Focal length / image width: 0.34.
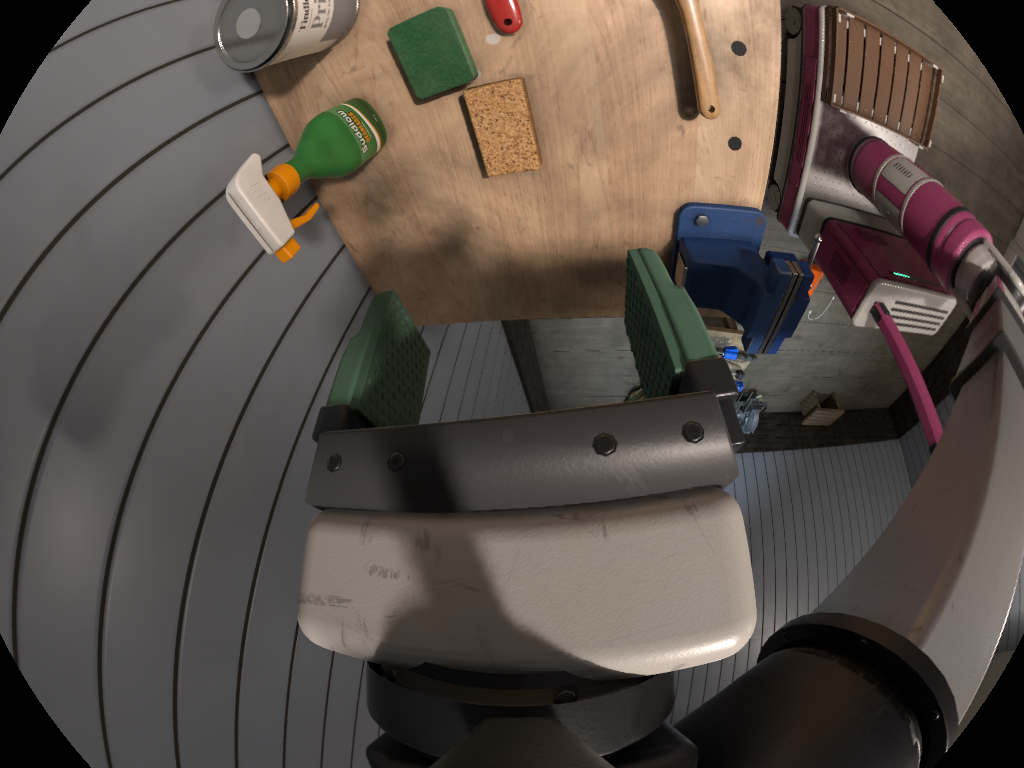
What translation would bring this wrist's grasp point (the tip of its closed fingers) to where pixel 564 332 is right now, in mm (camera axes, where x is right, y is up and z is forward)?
(290, 256, 1748)

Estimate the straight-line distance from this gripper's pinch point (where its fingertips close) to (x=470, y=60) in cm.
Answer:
32.0

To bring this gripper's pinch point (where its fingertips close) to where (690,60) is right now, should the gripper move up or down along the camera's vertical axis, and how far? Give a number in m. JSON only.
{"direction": "up", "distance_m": 0.279}

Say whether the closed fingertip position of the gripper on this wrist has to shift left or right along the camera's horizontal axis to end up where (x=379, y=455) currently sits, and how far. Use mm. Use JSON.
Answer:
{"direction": "left", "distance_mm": 31}

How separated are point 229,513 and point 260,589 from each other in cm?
11.3

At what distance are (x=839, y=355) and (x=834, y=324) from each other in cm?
37.4

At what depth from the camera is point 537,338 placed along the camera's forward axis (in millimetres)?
1950

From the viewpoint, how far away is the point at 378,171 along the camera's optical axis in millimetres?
370

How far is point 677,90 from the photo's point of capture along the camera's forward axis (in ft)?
0.782

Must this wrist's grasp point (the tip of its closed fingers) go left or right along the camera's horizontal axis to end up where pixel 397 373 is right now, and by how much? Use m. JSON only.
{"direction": "left", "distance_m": 0.042}

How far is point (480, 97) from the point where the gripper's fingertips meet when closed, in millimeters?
297

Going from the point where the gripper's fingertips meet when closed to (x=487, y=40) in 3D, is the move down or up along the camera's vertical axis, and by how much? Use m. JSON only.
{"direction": "up", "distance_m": 0.321}

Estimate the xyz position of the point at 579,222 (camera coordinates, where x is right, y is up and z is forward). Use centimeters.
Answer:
(8.9, 21.2, 41.1)

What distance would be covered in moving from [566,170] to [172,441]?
1.728 ft

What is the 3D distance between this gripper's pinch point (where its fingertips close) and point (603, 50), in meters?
0.332

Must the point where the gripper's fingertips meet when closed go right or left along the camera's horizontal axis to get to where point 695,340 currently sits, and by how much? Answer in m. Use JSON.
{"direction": "right", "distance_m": 0.045}

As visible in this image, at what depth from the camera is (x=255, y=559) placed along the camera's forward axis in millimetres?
302

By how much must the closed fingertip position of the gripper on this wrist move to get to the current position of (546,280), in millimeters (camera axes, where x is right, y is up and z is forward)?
(51, 127, 376)

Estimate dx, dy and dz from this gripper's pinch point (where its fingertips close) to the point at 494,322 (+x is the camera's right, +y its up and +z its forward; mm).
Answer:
(-69, 206, 1175)

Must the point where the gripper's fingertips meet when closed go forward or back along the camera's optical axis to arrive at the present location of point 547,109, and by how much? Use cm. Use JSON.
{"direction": "forward", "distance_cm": 16.1}
